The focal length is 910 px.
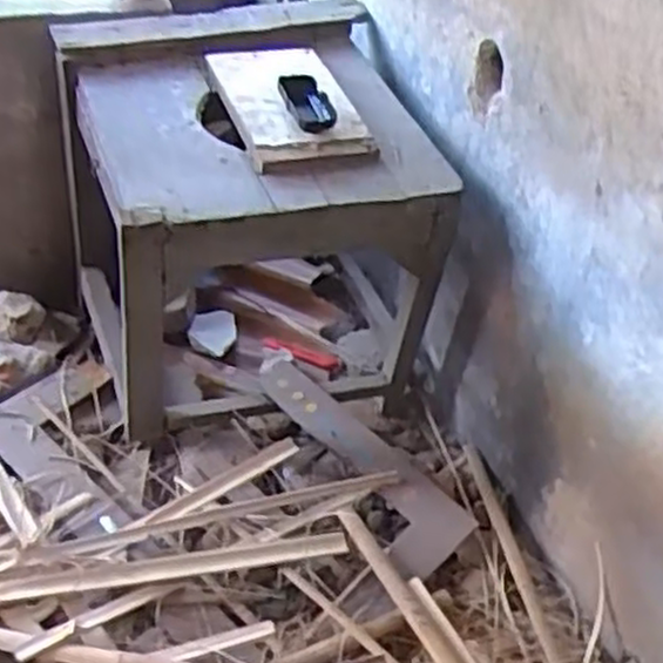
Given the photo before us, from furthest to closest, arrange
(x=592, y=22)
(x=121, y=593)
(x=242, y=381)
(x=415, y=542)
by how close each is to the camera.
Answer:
(x=242, y=381), (x=415, y=542), (x=121, y=593), (x=592, y=22)

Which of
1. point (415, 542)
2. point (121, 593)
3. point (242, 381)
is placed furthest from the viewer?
point (242, 381)

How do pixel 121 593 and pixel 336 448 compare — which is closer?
pixel 121 593

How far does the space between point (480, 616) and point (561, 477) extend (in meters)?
0.21

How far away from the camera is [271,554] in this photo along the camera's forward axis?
114.1 centimetres

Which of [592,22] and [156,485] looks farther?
[156,485]

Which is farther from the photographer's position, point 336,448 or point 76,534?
point 336,448

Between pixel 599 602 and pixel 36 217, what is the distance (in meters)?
0.98

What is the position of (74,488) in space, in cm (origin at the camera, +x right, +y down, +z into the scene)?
(-34.1, 20.9, 121.1)

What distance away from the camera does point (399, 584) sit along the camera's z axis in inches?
44.50

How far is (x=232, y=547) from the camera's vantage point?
1.15 meters

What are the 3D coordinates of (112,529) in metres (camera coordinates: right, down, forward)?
(-0.279, 0.253, 1.161)

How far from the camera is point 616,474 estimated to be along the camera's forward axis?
1.09m

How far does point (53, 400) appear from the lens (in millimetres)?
1306

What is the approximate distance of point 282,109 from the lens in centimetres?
117.5

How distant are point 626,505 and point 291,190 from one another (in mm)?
546

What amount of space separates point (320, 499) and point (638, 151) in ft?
2.02

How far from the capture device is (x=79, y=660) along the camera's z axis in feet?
3.32

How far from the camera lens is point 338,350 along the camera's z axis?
1.48m

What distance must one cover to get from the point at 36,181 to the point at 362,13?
0.55 m

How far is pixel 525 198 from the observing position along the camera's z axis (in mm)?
1122

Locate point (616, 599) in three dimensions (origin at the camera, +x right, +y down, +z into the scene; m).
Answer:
(0.354, 0.332, 1.123)

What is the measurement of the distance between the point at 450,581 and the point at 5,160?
891mm
